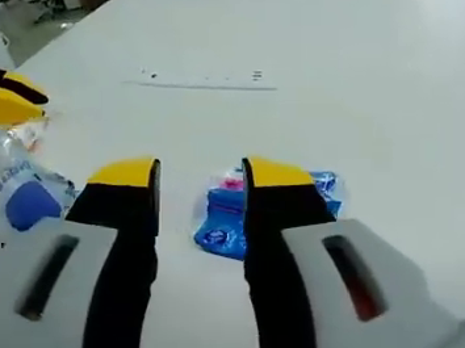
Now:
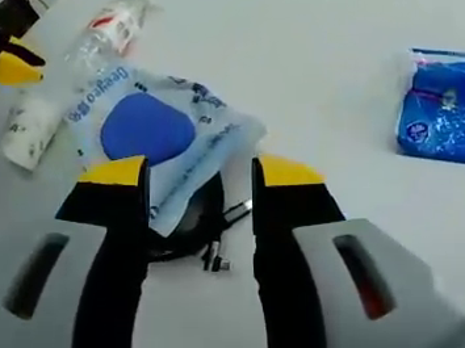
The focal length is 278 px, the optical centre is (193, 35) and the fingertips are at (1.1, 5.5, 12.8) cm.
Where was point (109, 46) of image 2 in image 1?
[19, 142]
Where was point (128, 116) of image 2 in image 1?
[24, 197]
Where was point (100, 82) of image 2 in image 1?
[10, 168]
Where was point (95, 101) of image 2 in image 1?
[7, 182]
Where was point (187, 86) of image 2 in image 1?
[64, 181]
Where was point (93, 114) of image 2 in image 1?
[5, 191]
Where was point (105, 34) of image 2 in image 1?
[17, 133]
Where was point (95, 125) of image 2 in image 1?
[4, 200]
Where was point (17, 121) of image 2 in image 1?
out of view
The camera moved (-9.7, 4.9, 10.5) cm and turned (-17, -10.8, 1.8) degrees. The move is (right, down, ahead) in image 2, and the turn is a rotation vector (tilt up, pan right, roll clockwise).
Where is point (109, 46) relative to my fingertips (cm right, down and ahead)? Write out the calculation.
In image 1: (19, 142)
Lens distortion: too large to triangulate
Estimated depth ≈ 33.8 cm
Right of the camera ≈ -10.6 cm
Down from the camera ≈ 1.5 cm
Offset = (right, down, depth) - fingertips = (-10.6, 1.5, 33.8) - (1.1, 5.5, 12.8) = (-11.7, -4.0, 21.0) cm
Would the fingertips close on that exact spot? no
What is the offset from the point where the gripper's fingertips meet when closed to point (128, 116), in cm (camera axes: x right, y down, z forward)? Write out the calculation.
In image 1: (24, 197)
Lens distortion: too large to triangulate
Estimated depth ≈ 25.5 cm
Right of the camera ≈ -6.3 cm
Down from the camera ≈ 7.9 cm
Offset = (right, down, depth) - fingertips = (-6.3, 7.9, 25.5) - (1.1, 5.5, 12.8) = (-7.4, 2.4, 12.7) cm
Would the fingertips close on that exact spot? no
